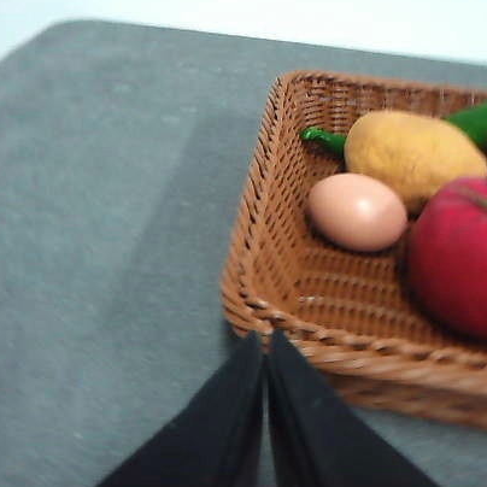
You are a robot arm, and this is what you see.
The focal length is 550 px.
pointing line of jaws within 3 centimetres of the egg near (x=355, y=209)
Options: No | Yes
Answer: No
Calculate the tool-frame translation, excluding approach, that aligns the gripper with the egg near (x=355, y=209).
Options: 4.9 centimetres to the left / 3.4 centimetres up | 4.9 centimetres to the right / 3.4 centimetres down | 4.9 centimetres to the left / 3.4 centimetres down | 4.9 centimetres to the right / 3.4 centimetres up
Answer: 4.9 centimetres to the right / 3.4 centimetres down
